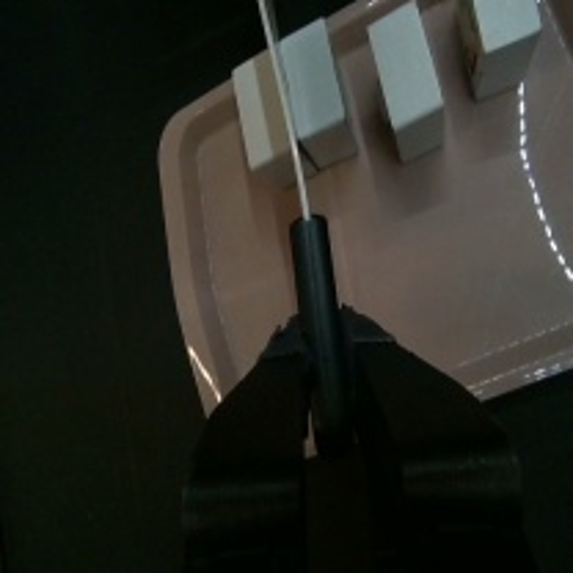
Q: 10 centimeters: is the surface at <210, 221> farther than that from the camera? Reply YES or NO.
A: YES
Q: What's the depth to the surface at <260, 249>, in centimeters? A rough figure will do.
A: 20 centimeters
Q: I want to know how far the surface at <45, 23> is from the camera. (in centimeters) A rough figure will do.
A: 26 centimeters
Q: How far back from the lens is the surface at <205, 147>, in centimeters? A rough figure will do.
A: 22 centimeters
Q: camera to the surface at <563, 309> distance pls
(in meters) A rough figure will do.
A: 0.16 meters
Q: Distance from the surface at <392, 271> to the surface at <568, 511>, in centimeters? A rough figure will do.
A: 10 centimeters
